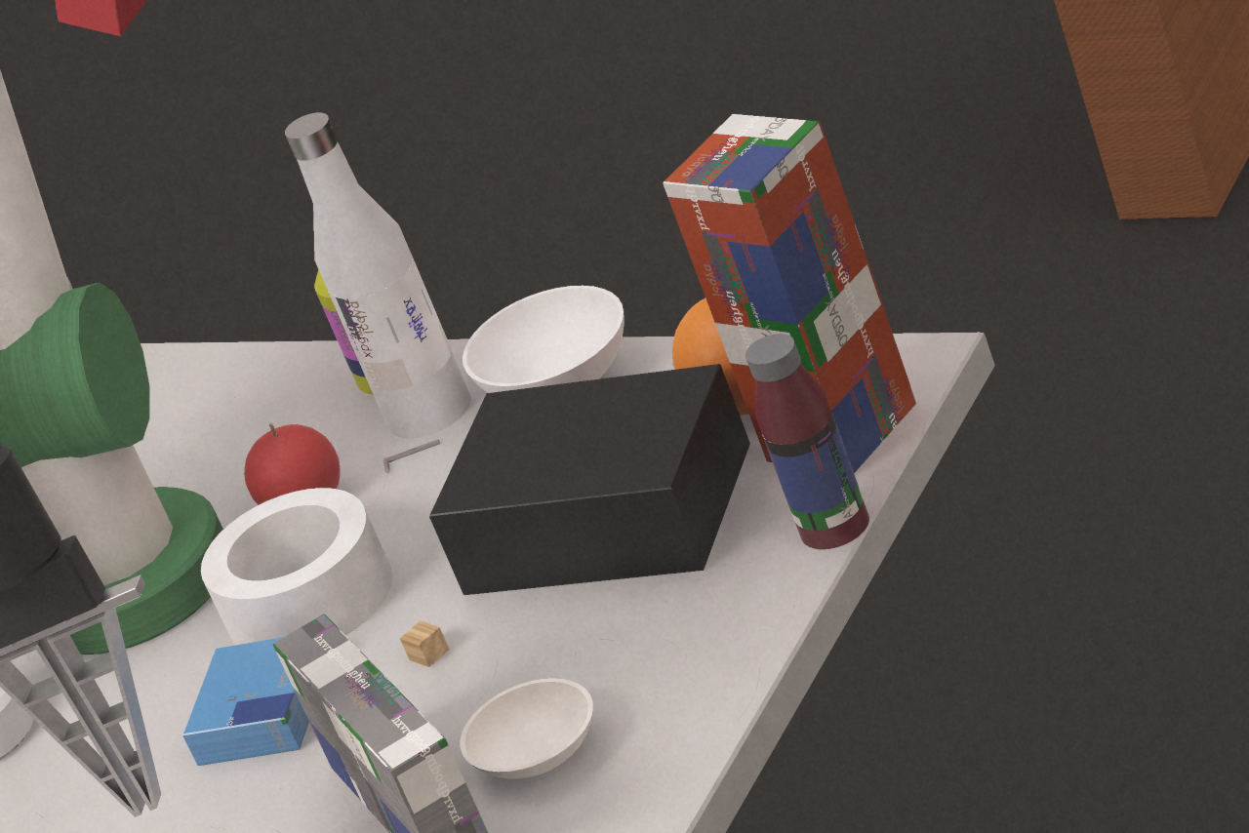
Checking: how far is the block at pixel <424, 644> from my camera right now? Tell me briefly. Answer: Roughly 2.27 m from the viewpoint.
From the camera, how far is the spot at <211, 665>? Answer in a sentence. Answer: The depth is 2.30 m.
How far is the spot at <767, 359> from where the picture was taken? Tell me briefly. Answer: Approximately 2.18 m.
